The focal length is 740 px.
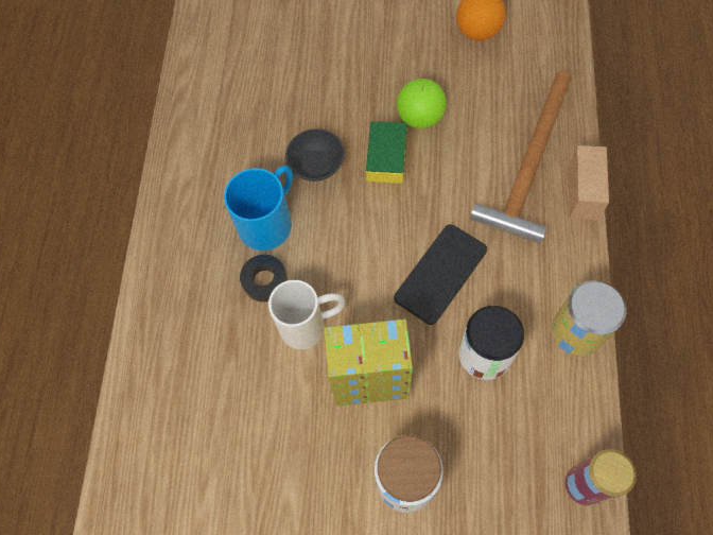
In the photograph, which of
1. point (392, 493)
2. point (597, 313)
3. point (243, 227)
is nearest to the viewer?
point (392, 493)

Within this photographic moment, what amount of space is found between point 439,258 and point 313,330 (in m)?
0.226

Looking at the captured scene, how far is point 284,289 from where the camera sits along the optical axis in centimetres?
100.1

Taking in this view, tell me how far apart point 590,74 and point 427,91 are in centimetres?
29.2

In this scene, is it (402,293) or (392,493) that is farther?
(402,293)

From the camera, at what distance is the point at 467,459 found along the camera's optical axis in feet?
3.267

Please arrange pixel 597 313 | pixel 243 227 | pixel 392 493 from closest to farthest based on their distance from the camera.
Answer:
pixel 392 493 < pixel 597 313 < pixel 243 227

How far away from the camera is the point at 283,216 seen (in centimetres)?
107.4

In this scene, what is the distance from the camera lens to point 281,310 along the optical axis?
104.9 centimetres

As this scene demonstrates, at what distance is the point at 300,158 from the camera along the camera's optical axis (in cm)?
117.7

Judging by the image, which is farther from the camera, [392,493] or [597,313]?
[597,313]

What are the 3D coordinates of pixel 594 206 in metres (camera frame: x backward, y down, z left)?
(-1.082, -0.089, -0.346)

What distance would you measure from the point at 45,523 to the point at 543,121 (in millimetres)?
1439

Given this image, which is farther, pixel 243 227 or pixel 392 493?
pixel 243 227

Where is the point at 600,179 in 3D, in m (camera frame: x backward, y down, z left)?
(-1.081, -0.127, -0.353)

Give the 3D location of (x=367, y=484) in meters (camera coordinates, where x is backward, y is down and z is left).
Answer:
(-0.988, 0.290, -0.015)

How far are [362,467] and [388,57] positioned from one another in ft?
2.218

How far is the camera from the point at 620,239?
1.949m

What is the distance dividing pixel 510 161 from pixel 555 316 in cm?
26.7

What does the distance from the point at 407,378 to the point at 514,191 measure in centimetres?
36.6

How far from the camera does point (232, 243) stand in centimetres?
113.1

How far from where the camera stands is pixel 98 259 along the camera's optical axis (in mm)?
1986

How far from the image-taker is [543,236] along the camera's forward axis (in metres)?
1.089
